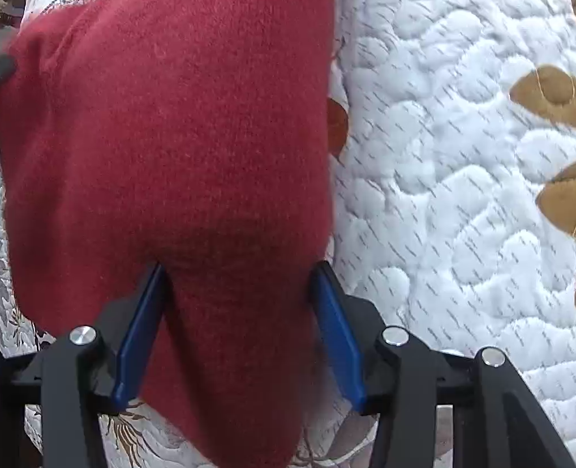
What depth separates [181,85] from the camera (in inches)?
4.62

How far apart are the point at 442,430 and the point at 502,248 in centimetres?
7.3

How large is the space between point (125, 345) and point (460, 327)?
10.9cm

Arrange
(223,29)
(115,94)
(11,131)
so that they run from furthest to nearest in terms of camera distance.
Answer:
(11,131), (115,94), (223,29)

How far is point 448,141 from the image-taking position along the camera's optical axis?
11.7 cm

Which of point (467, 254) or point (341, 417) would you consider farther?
point (341, 417)

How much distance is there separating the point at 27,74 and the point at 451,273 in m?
0.264

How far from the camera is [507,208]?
0.106m

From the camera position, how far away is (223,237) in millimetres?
116

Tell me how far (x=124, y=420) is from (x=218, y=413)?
0.525 feet

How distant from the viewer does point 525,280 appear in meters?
0.102

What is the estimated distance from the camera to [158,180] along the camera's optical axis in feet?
0.400

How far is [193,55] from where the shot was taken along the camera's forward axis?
115 millimetres

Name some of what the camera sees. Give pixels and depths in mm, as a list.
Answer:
- red knit sweater [180, 97]: 118 mm
- leaf-patterned quilt [491, 97]: 106 mm

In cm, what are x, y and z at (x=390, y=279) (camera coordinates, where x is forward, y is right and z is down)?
(13.0, 4.0, 1.8)

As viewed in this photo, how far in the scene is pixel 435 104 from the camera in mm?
119

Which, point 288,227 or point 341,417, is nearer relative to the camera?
point 288,227

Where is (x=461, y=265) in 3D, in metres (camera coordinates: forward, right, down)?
(0.114, 0.063, 0.013)
